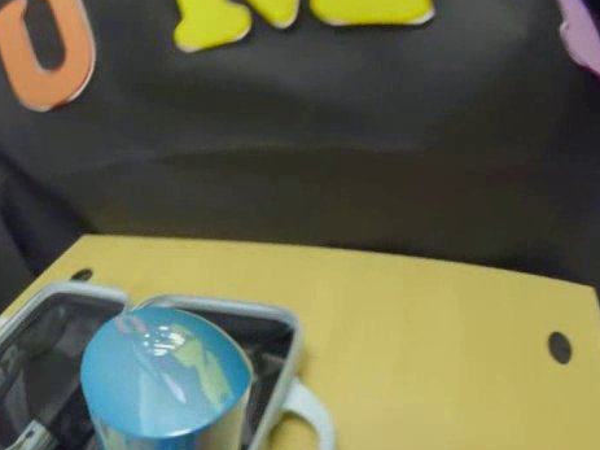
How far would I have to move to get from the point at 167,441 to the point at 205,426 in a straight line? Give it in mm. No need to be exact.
7 mm
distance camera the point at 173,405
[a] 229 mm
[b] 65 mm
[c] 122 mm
b
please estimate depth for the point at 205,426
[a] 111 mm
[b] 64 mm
b
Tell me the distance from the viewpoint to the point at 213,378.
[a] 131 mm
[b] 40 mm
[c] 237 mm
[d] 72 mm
d
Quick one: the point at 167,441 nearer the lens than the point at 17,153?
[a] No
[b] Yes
b
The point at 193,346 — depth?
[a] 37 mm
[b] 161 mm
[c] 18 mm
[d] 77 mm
d
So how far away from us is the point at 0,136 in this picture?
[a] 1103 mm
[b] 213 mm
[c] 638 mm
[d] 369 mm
c
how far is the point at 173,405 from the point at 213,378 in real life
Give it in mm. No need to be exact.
10 mm
